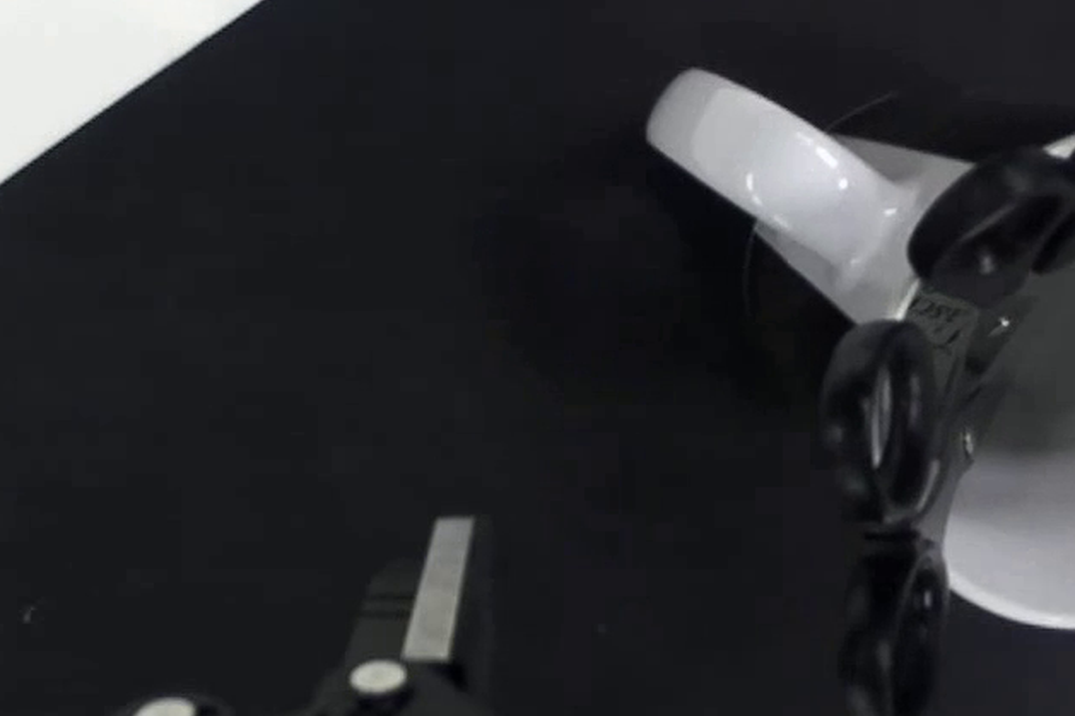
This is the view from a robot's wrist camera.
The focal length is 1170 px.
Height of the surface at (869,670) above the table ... 143mm
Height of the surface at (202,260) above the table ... 0mm
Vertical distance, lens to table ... 279mm
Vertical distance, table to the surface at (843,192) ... 91mm
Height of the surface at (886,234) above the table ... 98mm
